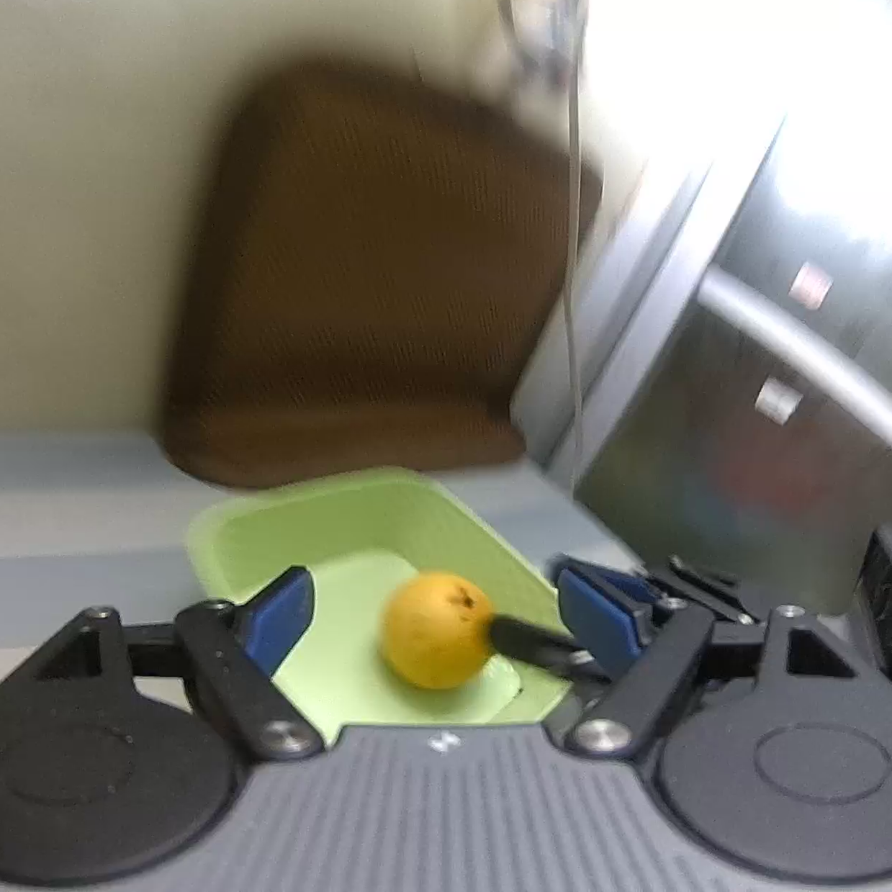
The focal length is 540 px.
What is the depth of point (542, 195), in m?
0.423
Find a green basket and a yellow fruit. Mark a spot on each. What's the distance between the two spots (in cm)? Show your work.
Green basket: at (372, 529), depth: about 33.8 cm
Yellow fruit: at (436, 617), depth: about 25.2 cm
Difference across the image: about 5.2 cm
Depth difference = 33.8 - 25.2 = 8.6 cm
Total distance = sqrt(difference across the image^2 + depth difference^2) = sqrt(5.2^2 + 8.6^2) = 10.0 cm
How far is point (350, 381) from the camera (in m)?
0.446
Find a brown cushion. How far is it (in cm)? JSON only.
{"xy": [376, 276], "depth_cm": 38.9}
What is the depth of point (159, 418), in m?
0.371
